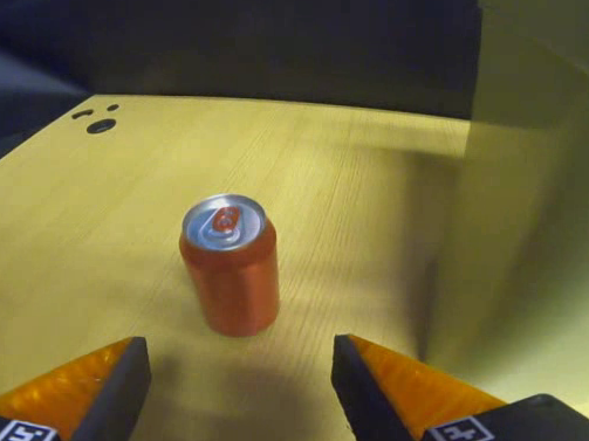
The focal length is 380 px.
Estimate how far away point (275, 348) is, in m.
0.271
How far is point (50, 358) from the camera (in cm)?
27.2
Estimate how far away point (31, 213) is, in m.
0.444
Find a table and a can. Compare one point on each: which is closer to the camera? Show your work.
Table: at (52, 224), depth ≈ 42.5 cm
Can: at (230, 266), depth ≈ 22.7 cm
Depths: 22.7 < 42.5
Closer: can
